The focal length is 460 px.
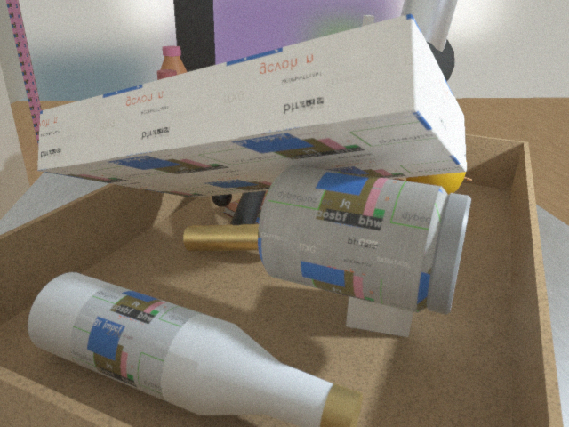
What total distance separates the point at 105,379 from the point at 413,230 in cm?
24.0

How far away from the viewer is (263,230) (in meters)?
0.315

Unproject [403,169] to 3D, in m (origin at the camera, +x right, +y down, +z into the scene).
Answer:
(0.097, -0.036, 0.374)

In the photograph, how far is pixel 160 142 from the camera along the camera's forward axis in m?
0.303

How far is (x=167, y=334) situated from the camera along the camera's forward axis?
0.289 metres

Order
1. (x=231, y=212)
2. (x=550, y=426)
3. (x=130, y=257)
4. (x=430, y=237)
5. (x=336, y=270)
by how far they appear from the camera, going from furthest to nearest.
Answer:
(x=231, y=212) > (x=130, y=257) > (x=336, y=270) > (x=430, y=237) > (x=550, y=426)

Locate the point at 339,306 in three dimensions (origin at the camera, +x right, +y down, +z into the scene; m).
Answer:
(0.049, 0.084, 0.411)

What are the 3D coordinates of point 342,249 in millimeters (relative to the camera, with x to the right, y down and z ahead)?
(37, 23, 294)

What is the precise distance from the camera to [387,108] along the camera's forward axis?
0.230 m

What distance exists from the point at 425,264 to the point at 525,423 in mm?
107

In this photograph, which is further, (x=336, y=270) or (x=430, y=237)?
(x=336, y=270)

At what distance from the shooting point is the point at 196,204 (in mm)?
597

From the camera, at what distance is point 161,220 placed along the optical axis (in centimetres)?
55.2

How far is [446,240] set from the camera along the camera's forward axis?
0.902ft

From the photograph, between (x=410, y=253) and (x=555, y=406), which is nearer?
(x=555, y=406)

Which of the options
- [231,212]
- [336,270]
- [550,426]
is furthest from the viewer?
[231,212]

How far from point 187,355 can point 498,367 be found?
23.5 centimetres

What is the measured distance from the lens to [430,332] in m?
0.383

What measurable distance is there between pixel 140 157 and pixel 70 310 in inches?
4.54

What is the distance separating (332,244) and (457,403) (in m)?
0.144

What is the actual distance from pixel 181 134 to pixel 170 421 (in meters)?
0.187

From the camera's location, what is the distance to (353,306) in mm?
375

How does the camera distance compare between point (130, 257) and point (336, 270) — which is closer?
point (336, 270)
